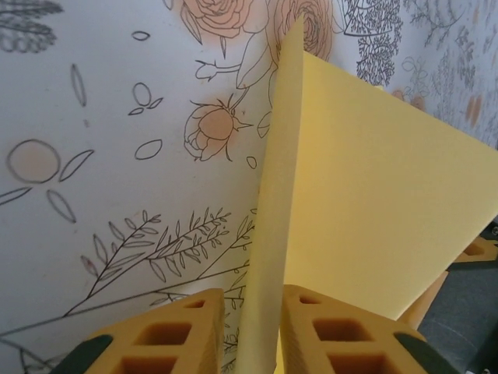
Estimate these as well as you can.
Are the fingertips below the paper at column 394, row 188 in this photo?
Yes.
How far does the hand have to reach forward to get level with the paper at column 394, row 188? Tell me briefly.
Close to 0.042 m.
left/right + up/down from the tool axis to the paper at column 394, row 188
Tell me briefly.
Go 0.058 m right and 0.018 m up.
